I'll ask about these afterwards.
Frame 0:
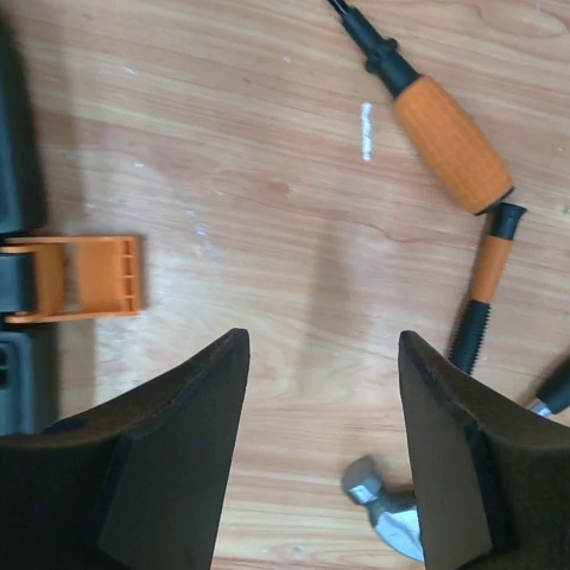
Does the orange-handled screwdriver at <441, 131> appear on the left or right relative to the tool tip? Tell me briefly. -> Right, I think.
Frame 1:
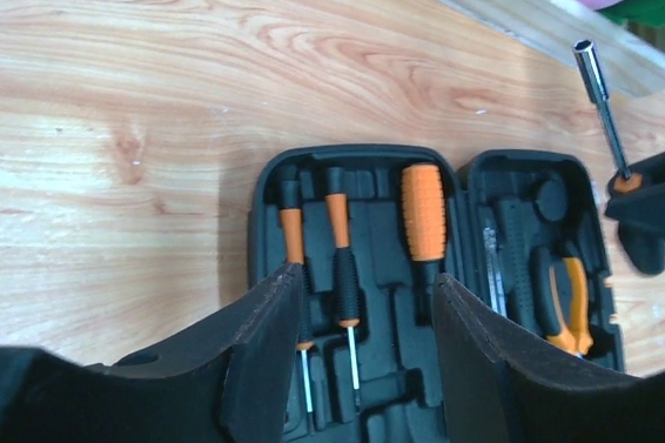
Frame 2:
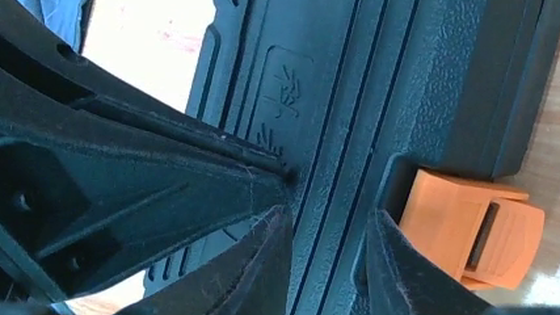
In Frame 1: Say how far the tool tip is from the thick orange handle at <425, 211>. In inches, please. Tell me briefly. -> My estimate: 6.0 in.
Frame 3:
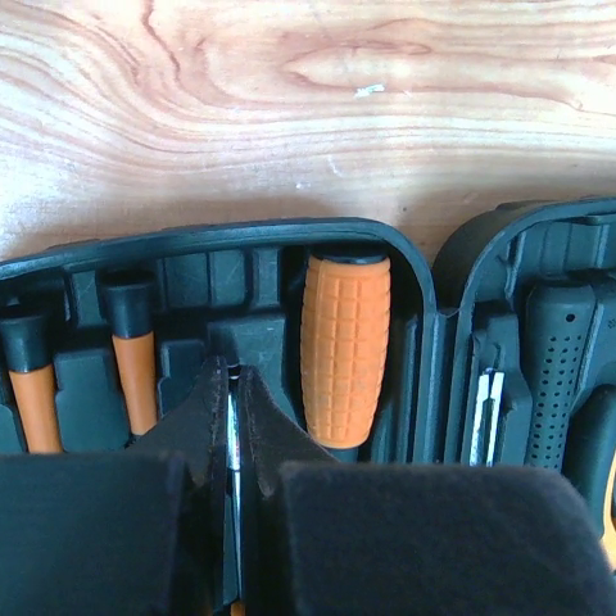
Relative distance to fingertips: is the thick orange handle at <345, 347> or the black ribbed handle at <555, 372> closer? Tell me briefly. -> Looks like the thick orange handle.
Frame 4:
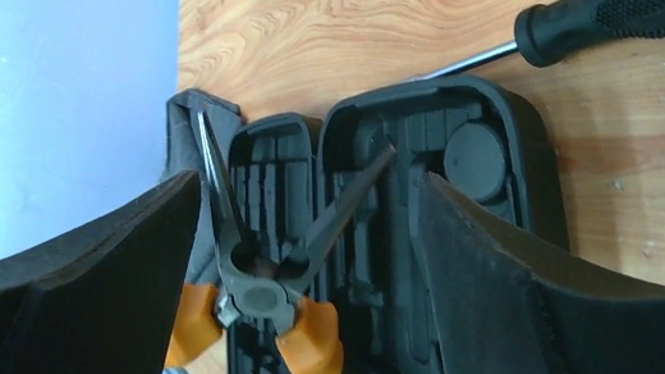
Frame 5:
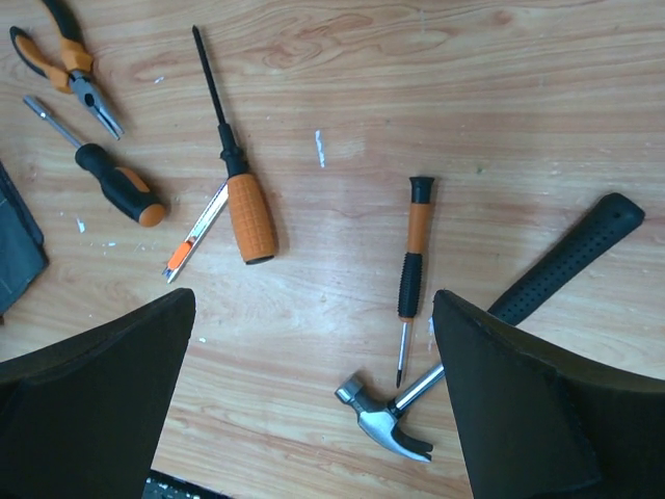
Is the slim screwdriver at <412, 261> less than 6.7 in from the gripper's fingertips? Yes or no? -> yes
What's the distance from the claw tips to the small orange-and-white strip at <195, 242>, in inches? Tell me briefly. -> 8.2 in from the fingertips.
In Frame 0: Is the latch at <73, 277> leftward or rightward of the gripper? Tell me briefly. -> Hmm, left.
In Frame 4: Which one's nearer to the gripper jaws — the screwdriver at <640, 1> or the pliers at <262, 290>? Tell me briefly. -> closer: the pliers
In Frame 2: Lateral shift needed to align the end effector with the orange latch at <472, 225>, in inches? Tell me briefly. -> My estimate is 1.7 in right.
